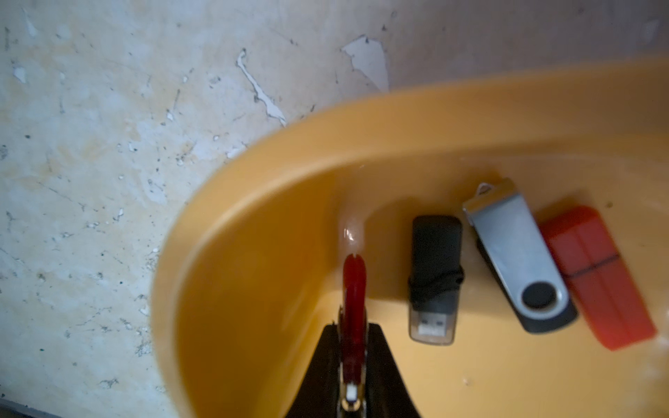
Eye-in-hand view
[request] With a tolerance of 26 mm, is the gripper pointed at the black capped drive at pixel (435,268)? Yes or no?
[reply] No.
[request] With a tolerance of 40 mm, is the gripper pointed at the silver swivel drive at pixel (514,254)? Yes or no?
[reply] No.
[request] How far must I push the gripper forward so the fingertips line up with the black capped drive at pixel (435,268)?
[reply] 0.008 m.
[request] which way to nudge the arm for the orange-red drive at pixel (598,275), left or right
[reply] Right.
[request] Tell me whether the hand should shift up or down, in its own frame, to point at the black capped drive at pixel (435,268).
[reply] Up.
